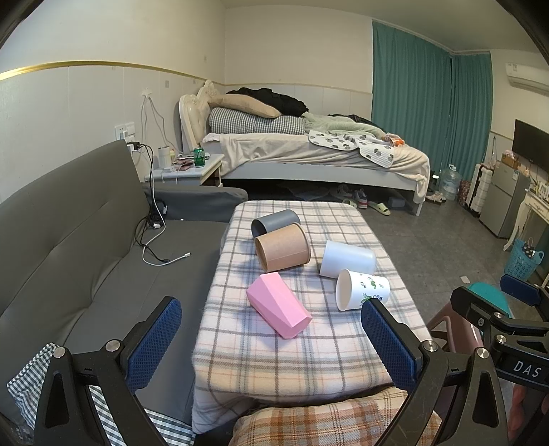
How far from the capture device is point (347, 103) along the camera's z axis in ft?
8.973

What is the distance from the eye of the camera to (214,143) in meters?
1.625

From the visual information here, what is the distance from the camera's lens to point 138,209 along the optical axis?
896mm

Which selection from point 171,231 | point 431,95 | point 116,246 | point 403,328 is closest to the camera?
point 403,328

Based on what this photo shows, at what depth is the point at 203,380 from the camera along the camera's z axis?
0.237 m

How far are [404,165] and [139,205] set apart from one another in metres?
1.906

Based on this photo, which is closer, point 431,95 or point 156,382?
point 156,382

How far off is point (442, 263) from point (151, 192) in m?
1.888

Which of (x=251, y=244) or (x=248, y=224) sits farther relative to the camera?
(x=248, y=224)

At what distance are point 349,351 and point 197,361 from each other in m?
0.230

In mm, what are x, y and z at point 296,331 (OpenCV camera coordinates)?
(33, 158, 294)

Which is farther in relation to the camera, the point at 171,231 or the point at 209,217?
the point at 209,217

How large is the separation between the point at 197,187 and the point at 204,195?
8.1cm

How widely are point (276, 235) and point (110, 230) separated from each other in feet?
2.366

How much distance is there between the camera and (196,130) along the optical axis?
5.270 feet

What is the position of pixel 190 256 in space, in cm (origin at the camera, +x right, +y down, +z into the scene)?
(-31.9, 12.6, 79.1)

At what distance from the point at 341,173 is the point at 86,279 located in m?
1.745

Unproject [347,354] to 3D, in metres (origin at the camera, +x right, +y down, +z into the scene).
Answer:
(0.111, 0.195, 0.275)

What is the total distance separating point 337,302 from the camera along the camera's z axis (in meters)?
0.362

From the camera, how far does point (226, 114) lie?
1738 millimetres

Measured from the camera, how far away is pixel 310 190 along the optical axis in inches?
82.74

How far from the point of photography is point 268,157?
5.455ft

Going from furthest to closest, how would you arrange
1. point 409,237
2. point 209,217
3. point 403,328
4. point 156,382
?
point 409,237
point 209,217
point 156,382
point 403,328
